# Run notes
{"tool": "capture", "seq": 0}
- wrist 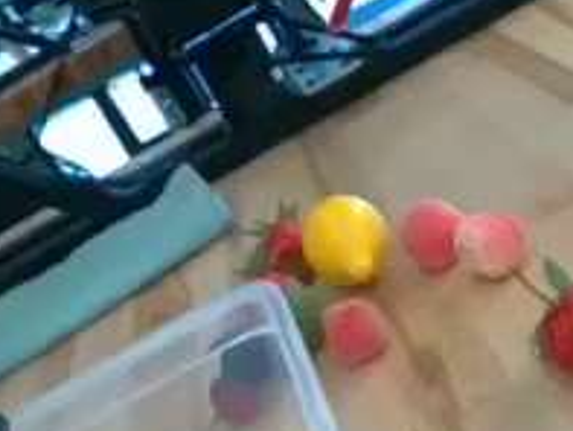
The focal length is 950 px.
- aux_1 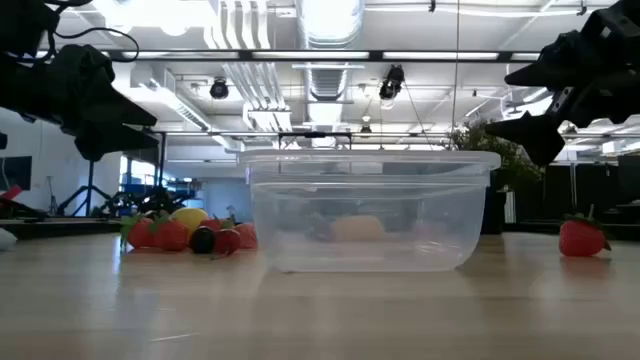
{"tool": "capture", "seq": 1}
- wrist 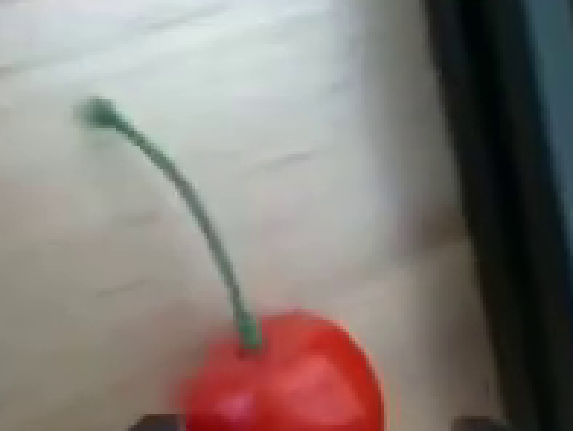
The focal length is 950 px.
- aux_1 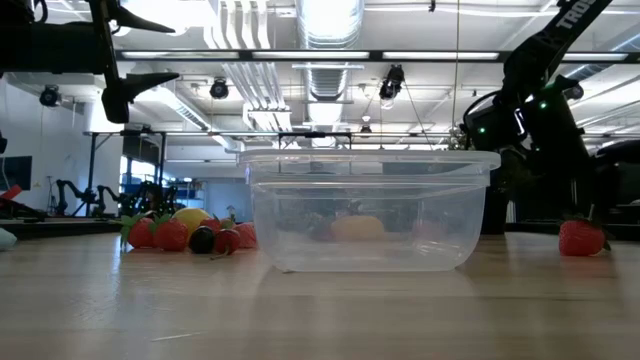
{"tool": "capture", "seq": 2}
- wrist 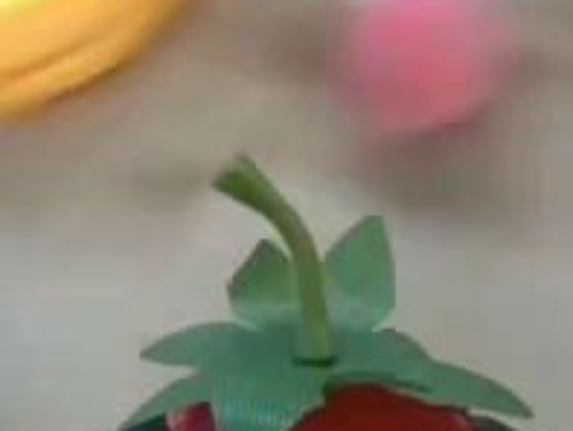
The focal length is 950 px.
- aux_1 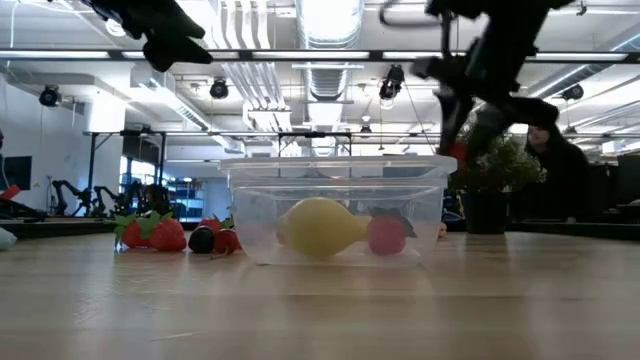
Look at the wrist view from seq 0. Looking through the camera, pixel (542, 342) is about 0.339 m away.
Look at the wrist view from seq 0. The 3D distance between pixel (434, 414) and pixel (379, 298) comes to 0.105 m.
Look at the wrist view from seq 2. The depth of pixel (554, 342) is 0.206 m.
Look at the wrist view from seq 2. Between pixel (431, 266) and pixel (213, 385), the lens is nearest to pixel (213, 385).
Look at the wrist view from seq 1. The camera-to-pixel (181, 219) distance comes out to 0.120 m.
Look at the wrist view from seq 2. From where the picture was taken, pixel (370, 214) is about 0.219 m away.
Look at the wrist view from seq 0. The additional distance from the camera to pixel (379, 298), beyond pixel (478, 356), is 0.078 m.
